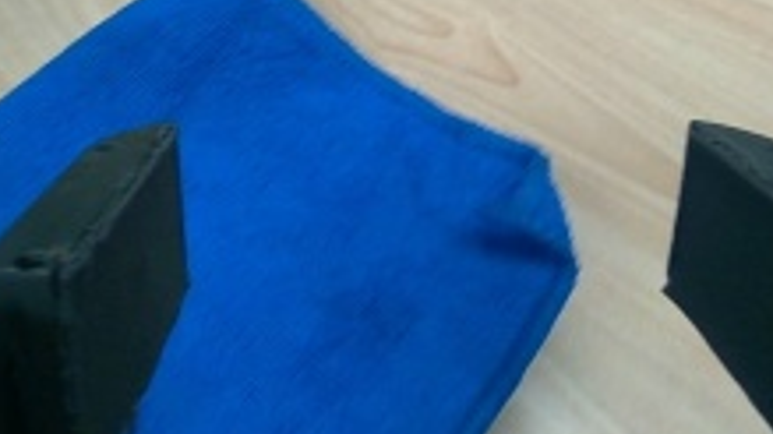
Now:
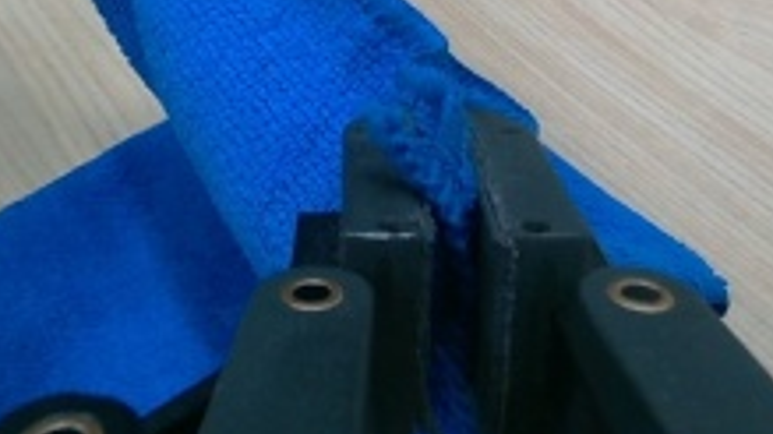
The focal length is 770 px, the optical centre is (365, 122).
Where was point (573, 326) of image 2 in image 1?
on the gripper
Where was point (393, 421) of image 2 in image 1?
on the gripper
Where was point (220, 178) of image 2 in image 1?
moved
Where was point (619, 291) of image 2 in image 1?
on the gripper
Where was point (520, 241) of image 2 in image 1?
on the gripper
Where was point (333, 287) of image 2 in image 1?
on the gripper
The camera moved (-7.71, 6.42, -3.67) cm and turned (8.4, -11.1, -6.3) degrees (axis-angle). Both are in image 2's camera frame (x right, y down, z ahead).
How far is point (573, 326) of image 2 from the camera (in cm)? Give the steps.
Match in image 1: it moves with the camera, so can't triangulate
Depth by eye ≈ 6.8 cm
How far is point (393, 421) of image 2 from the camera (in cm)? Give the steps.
Match in image 1: it moves with the camera, so can't triangulate
Depth by eye ≈ 7.8 cm
